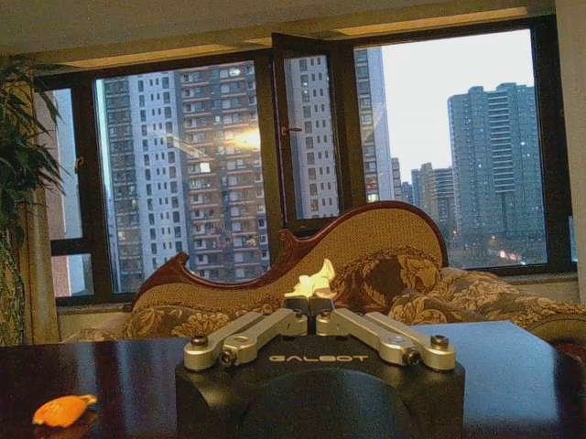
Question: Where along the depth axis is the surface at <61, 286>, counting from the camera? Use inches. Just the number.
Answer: 97.0

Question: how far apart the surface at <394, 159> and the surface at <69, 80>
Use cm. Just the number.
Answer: 225.6

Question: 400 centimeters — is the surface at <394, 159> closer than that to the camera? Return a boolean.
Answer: true

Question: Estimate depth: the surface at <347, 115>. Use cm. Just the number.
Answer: 234.1

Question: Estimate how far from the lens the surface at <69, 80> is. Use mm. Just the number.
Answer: 2412

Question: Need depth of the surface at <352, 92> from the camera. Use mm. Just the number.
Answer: 2345

